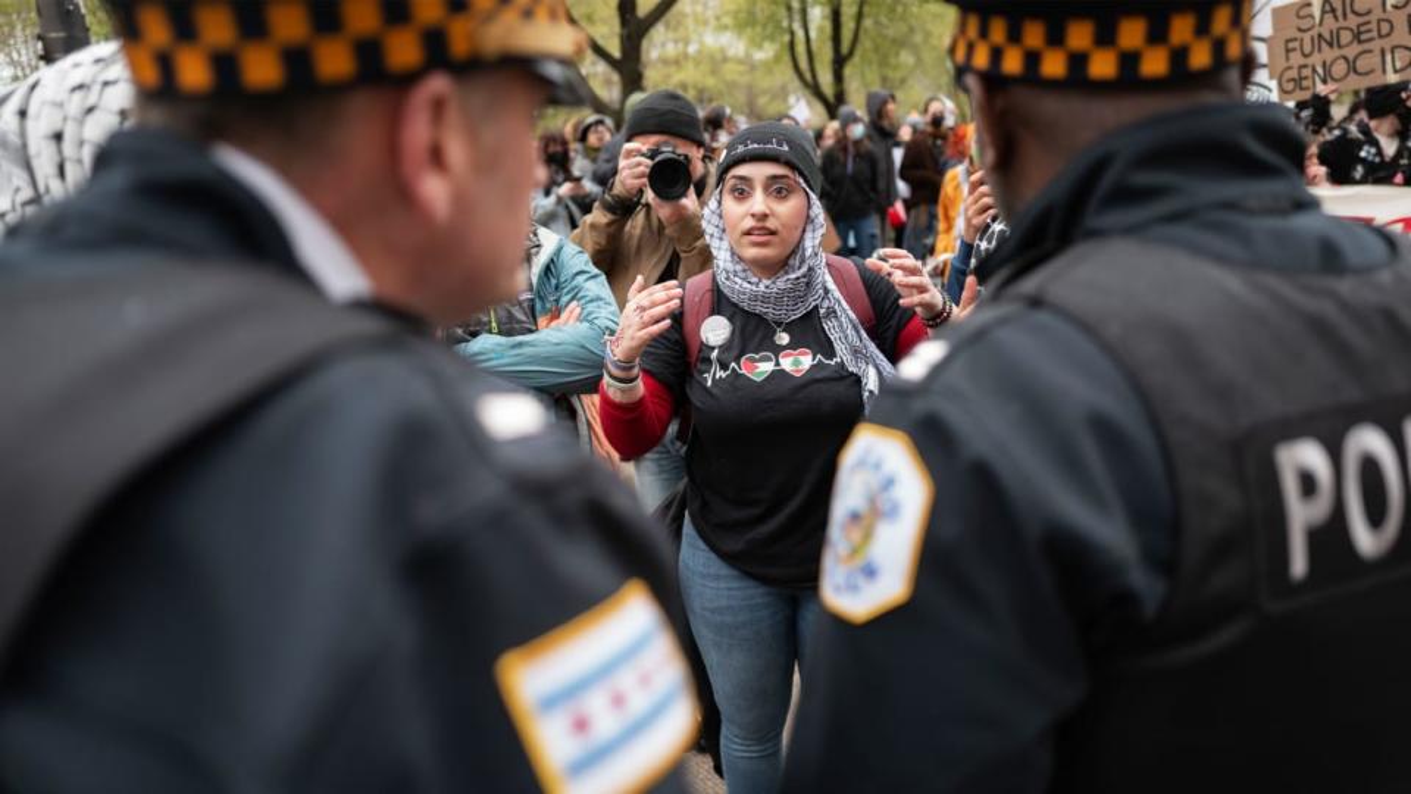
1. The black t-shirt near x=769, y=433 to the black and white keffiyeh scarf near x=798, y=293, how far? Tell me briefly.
Just about 0.23m.
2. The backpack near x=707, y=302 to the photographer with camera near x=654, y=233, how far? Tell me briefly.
Just about 0.92m.
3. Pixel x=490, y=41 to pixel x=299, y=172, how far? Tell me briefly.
Just about 0.19m.
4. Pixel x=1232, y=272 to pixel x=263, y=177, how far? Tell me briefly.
Just about 0.89m.
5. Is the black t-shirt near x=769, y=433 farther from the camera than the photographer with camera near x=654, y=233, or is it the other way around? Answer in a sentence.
I think the photographer with camera.
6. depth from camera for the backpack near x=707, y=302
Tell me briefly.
Roughly 2.62m.
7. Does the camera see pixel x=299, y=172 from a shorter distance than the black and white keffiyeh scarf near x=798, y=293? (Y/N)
Y
